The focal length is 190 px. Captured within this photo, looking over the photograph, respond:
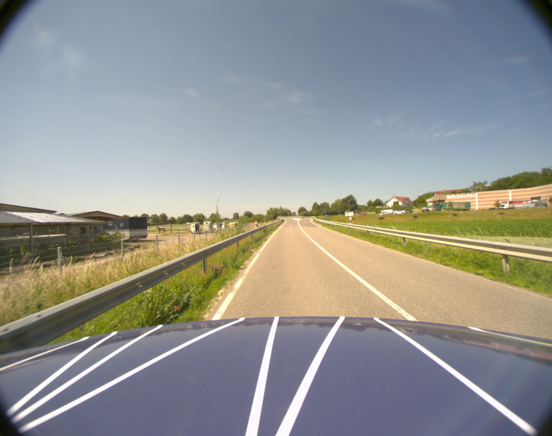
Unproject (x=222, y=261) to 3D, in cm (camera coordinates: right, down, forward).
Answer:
(-209, 158, 737)

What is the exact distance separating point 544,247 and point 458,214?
2533 inches

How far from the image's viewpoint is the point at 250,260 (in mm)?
7740

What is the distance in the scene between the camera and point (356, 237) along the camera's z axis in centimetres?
1355

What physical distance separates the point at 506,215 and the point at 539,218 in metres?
5.69

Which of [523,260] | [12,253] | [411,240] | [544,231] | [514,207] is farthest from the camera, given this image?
[514,207]

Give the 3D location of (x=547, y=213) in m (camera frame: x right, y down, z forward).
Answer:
(71.63, -1.86, 51.39)

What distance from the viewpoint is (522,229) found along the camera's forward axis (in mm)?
24843

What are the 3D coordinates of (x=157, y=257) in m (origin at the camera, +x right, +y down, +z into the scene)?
(-5.07, 1.58, 8.24)

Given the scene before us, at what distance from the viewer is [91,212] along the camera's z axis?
36.8m

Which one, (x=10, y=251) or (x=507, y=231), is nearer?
(x=10, y=251)

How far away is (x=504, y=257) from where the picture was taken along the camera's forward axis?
4694 millimetres

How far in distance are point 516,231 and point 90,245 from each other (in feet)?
150

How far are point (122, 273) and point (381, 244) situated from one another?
37.4 feet

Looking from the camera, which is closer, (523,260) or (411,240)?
(523,260)

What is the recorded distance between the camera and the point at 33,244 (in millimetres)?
13256

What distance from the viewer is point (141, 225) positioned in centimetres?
2878

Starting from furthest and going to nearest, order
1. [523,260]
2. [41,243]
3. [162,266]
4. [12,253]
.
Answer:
[41,243] → [12,253] → [162,266] → [523,260]

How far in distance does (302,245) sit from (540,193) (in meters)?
92.9

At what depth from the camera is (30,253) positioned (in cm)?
1322

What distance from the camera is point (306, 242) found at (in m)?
12.5

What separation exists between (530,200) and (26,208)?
407 feet

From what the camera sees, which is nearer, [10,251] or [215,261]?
[215,261]
